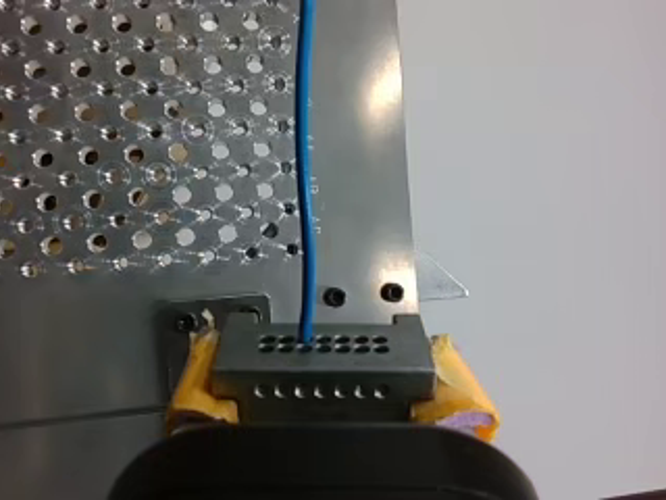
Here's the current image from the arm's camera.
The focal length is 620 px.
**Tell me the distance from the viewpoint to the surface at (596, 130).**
Approximately 36.5cm.

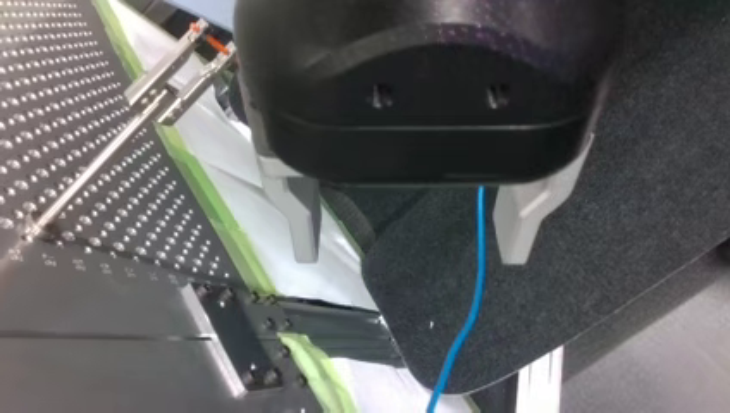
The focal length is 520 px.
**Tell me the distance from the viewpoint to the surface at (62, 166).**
Approximately 39.0cm.

